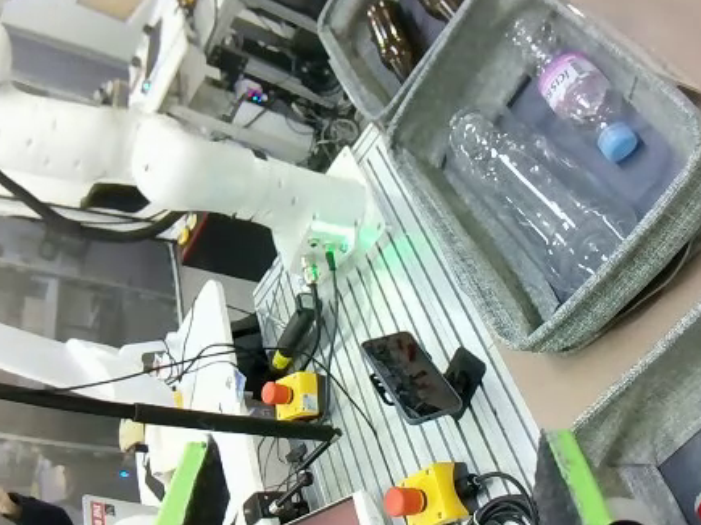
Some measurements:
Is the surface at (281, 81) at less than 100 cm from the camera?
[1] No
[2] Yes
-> 1
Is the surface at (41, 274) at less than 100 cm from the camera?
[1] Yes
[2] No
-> 2
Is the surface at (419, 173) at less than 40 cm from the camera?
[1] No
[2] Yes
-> 1
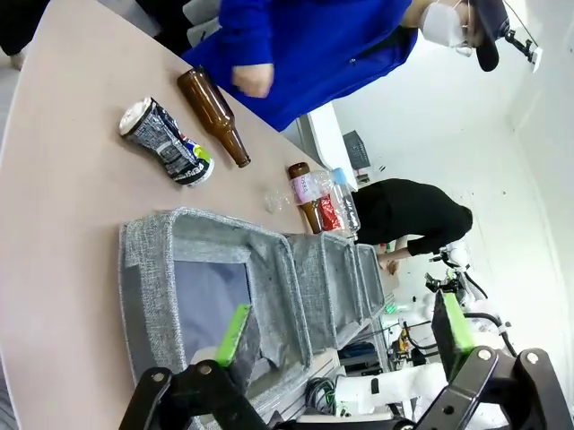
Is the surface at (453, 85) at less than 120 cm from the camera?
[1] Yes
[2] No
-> 2
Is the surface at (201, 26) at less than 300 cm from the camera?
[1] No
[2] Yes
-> 2
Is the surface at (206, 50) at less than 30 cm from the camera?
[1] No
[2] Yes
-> 1
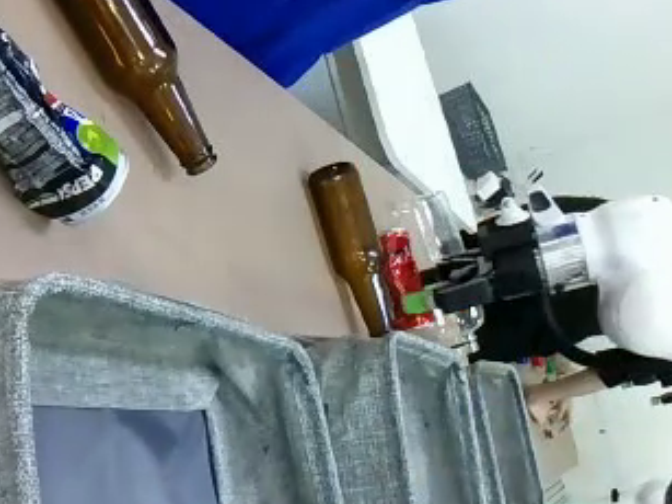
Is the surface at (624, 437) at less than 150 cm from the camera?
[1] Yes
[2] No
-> 2
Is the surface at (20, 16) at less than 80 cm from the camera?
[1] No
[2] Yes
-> 2
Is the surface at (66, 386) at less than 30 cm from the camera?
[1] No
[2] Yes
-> 1
